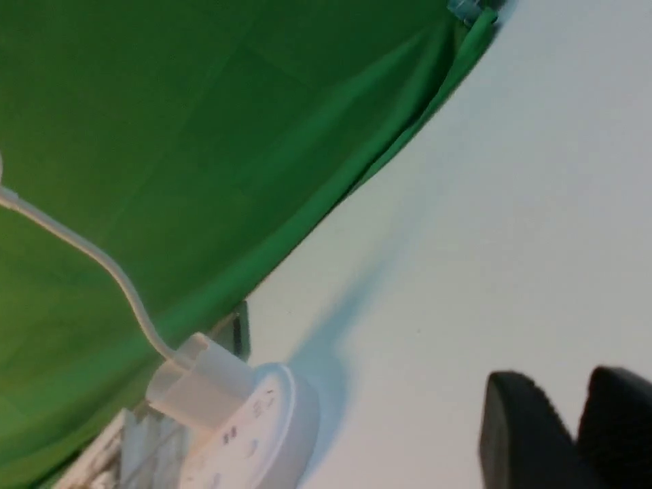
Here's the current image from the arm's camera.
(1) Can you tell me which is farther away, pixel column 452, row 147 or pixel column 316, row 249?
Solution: pixel column 316, row 249
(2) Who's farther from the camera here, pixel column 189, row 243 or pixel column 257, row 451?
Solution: pixel column 189, row 243
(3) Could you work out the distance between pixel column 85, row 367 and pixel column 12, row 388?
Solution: around 8.7 cm
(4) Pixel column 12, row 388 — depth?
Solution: around 70.7 cm
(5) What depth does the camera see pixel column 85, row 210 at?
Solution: around 62.8 cm
